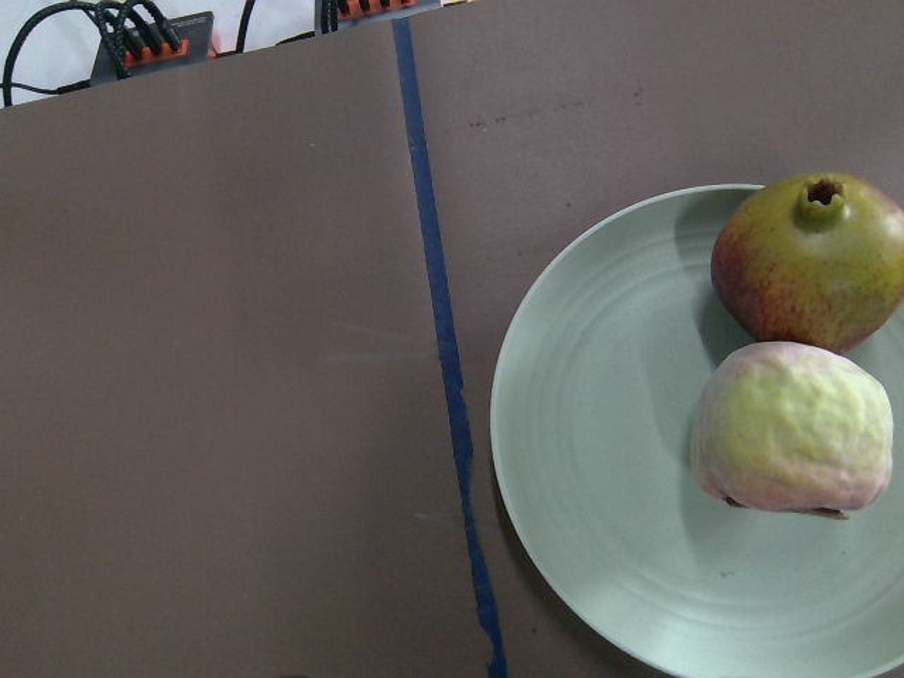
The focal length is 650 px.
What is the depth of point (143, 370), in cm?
36.7
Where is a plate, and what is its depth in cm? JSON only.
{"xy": [711, 589], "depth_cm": 30.2}
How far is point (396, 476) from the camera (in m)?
0.34
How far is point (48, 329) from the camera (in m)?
0.38
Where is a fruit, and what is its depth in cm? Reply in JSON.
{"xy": [808, 254], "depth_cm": 25.6}
